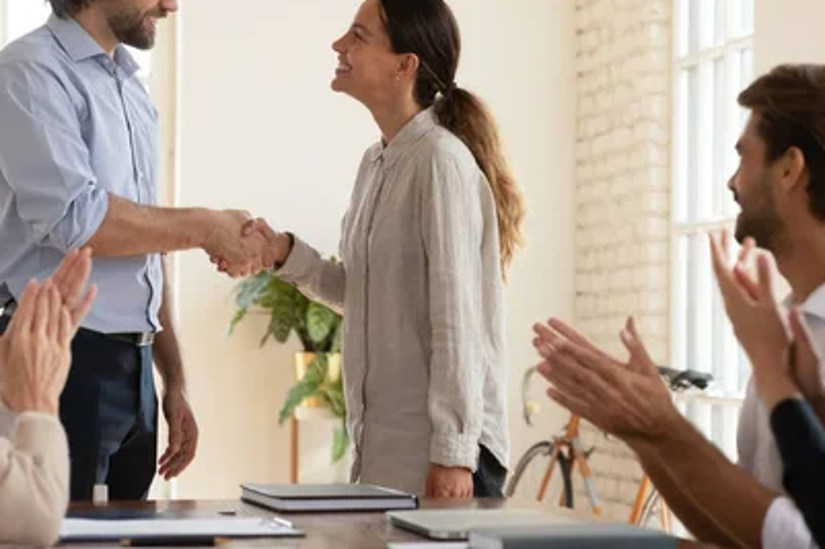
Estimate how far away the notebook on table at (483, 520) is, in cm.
271.9
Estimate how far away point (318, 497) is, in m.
3.094
